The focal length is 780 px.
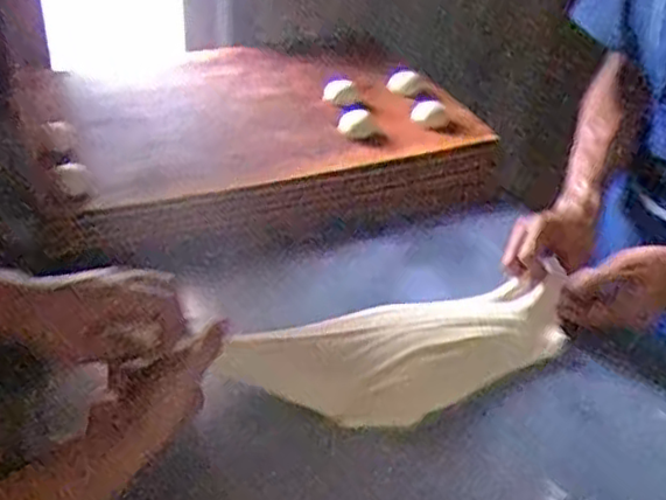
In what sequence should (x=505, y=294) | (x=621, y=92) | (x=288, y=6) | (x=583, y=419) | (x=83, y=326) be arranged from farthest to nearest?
(x=288, y=6)
(x=621, y=92)
(x=505, y=294)
(x=583, y=419)
(x=83, y=326)

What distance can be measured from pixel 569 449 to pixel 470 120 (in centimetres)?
56.6

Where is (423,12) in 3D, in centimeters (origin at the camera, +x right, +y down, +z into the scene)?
(17.1, -44.6, 147.2)

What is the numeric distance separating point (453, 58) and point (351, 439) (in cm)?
101.1

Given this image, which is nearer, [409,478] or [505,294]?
[409,478]

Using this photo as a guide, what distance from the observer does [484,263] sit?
1.20 m

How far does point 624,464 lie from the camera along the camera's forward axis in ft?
2.34

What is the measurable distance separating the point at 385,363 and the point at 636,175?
18.58 inches

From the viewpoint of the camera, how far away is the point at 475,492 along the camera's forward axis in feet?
2.20

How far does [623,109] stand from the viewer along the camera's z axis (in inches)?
40.00

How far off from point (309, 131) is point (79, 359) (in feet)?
2.27

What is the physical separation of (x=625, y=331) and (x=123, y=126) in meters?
0.70

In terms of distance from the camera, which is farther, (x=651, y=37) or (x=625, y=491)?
(x=651, y=37)

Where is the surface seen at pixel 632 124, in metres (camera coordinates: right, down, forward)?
(0.387, -0.162, 1.017)

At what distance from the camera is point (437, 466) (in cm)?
69.1

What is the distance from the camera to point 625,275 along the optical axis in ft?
2.70

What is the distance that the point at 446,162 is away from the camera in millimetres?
1143

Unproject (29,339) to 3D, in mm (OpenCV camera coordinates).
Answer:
(-239, 70, 610)

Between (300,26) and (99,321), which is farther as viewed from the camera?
(300,26)

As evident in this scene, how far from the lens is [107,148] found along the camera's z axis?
106.5 cm

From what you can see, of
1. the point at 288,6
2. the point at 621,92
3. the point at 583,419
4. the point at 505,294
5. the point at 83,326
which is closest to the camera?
the point at 83,326

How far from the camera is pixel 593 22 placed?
1.05 meters

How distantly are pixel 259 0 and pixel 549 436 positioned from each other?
2.834 ft
